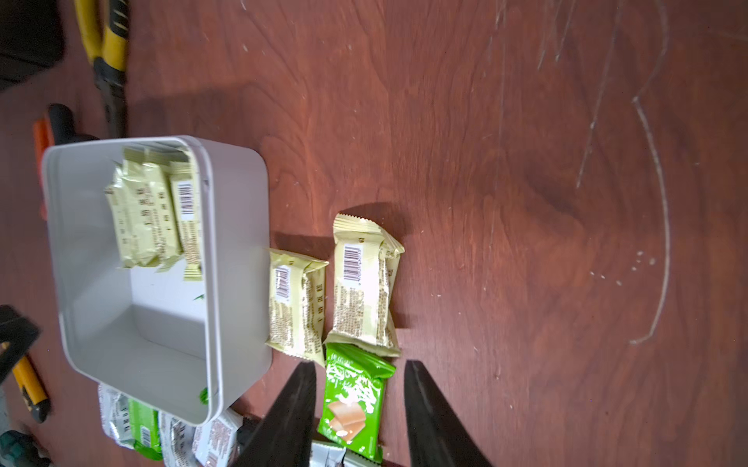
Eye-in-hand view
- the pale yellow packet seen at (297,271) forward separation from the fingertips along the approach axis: 3.4 in.
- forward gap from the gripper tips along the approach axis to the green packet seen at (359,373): 2.2 in.
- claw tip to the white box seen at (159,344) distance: 11.2 in.
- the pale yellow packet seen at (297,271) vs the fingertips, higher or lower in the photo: Higher.
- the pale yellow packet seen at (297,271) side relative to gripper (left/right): Left.
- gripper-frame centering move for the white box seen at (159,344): Left by 8.5 in, then down by 5.3 in.
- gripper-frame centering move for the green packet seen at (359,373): Left by 0.2 in, then down by 2.8 in.
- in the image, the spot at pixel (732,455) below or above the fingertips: Below.
